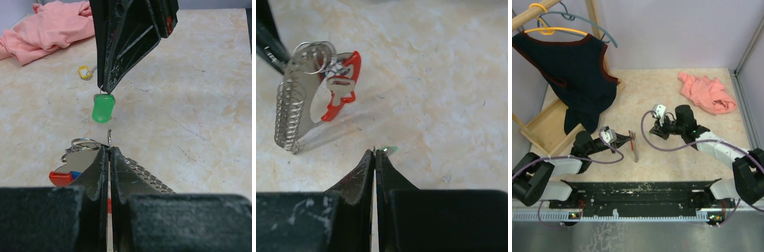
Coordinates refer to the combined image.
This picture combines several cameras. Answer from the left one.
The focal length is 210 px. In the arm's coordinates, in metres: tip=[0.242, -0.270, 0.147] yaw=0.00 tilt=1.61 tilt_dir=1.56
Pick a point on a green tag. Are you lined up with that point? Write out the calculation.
Green tag: pixel (103, 107)
Going straight down, the gripper lands at: (133, 215)
Gap right in the picture ≈ -0.014 m
Gap up in the picture ≈ 0.076 m
Picture right, in the arm's axes = (cos(yaw), sin(yaw)) = (cos(0.00), sin(0.00)) = (1.000, 0.000)
Picture up, in the arm's axes = (-sin(yaw), cos(yaw)) = (0.000, 1.000)
Move = gap right × picture right + gap up × picture up = -0.014 × (1.000, 0.000) + 0.076 × (0.000, 1.000) = (-0.014, 0.076) m
Goal = tip + move = (0.242, -0.270) + (-0.014, 0.076) = (0.228, -0.194) m
Distance to move = √((-0.014)² + 0.076²) = 0.077 m
Lined up (within 0.02 m)? 0.077 ≥ 0.02, so no
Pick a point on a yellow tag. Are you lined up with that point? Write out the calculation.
Yellow tag: pixel (84, 72)
Going straight down, the gripper lands at: (133, 215)
Gap right in the picture ≈ -0.082 m
Gap up in the picture ≈ 0.301 m
Picture right, in the arm's axes = (cos(yaw), sin(yaw)) = (cos(0.00), sin(0.00)) = (1.000, 0.000)
Picture up, in the arm's axes = (-sin(yaw), cos(yaw)) = (0.000, 1.000)
Move = gap right × picture right + gap up × picture up = -0.082 × (1.000, 0.000) + 0.301 × (0.000, 1.000) = (-0.082, 0.301) m
Goal = tip + move = (0.242, -0.270) + (-0.082, 0.301) = (0.160, 0.031) m
Distance to move = √((-0.082)² + 0.301²) = 0.312 m
Lined up (within 0.02 m)? 0.312 ≥ 0.02, so no
